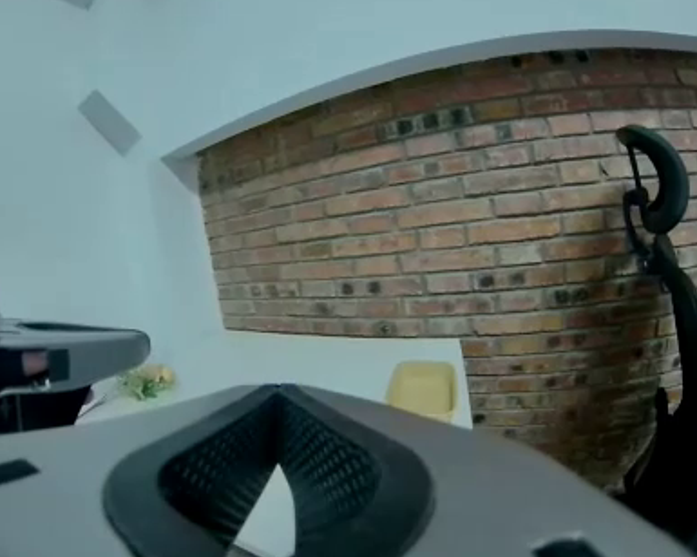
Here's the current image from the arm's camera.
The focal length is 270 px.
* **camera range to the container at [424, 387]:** 0.544 m.
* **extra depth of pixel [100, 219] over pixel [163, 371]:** 0.091 m.
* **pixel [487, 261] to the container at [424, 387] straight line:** 0.349 m.
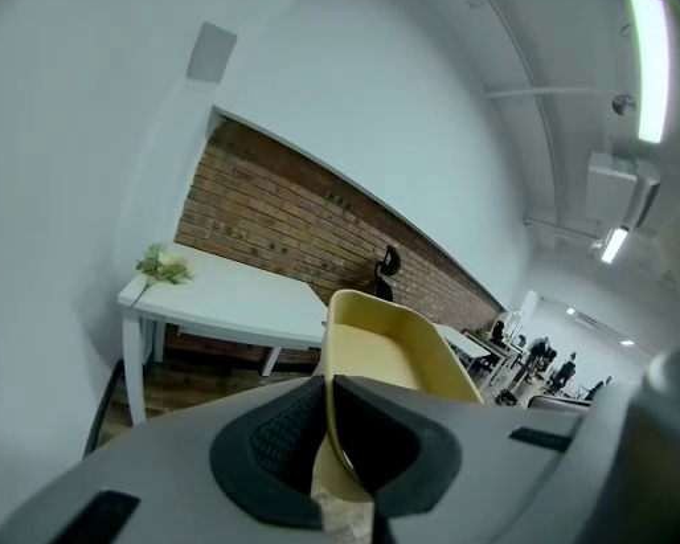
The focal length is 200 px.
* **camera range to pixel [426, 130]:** 1.158 m.
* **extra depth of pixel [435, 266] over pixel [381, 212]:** 0.541 m.
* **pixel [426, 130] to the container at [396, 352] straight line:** 1.519 m.
